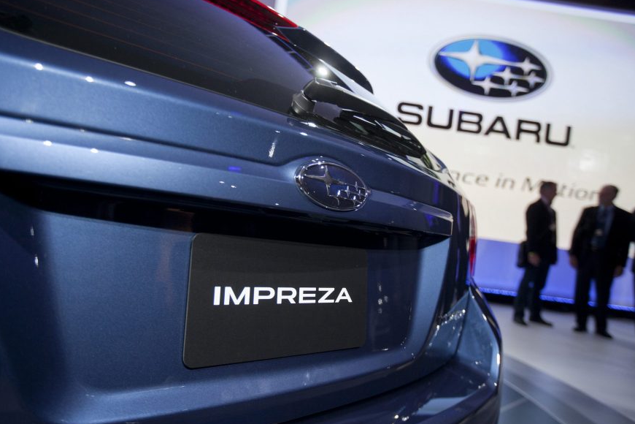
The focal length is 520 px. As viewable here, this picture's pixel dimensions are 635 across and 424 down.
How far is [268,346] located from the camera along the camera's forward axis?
76cm

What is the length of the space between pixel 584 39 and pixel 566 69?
0.44m

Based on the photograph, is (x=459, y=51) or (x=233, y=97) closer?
(x=233, y=97)

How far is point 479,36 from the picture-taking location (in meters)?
6.79

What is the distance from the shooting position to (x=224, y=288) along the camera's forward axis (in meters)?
0.70

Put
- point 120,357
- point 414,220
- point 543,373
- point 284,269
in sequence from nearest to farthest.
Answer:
point 120,357 → point 284,269 → point 414,220 → point 543,373

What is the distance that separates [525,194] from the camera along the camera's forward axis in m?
6.65

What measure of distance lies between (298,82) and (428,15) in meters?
6.20

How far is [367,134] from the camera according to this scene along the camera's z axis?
0.98 meters

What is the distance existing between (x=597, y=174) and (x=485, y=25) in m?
2.43

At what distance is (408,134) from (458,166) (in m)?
5.74

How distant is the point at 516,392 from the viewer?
115 inches

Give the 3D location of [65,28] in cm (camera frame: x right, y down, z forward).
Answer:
(-34, -25, 69)

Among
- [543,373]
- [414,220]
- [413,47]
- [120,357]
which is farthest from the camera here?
[413,47]

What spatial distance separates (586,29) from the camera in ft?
21.9

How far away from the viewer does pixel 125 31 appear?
790 mm

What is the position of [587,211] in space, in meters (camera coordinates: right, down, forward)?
(2.72, 0.00, 5.22)

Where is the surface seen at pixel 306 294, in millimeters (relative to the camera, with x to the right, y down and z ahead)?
(-16, 128, 801)

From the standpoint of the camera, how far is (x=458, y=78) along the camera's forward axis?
6.79 meters

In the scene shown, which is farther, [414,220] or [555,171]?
[555,171]

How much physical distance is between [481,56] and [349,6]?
191 cm

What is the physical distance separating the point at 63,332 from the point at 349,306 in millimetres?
442
